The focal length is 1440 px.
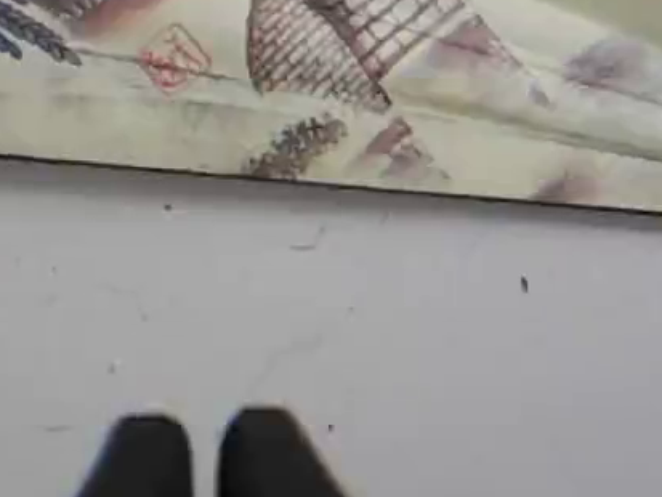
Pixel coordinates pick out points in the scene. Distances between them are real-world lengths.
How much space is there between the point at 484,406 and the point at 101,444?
93 mm

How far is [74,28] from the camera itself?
0.339 meters

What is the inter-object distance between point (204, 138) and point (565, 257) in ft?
0.300

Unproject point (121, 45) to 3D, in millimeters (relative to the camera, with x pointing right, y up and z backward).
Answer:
(-50, 49, -340)

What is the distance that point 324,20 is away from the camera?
34.6cm

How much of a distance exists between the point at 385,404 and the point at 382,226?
43 millimetres

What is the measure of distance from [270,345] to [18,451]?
0.221 feet

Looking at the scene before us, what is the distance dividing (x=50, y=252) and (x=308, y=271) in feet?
0.209

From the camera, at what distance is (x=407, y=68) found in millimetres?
345

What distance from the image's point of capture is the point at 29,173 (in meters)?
0.351

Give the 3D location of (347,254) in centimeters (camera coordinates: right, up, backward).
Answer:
(0.4, -0.1, -35.4)

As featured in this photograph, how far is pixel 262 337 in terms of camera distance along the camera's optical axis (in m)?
0.354

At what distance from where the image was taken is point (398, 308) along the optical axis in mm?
355

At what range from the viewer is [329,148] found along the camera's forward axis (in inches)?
13.60

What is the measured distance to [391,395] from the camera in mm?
355

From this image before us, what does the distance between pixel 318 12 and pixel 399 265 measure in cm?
6.4

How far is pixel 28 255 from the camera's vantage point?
0.352m

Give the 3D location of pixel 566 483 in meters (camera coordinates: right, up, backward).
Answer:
(0.055, -0.056, -0.357)
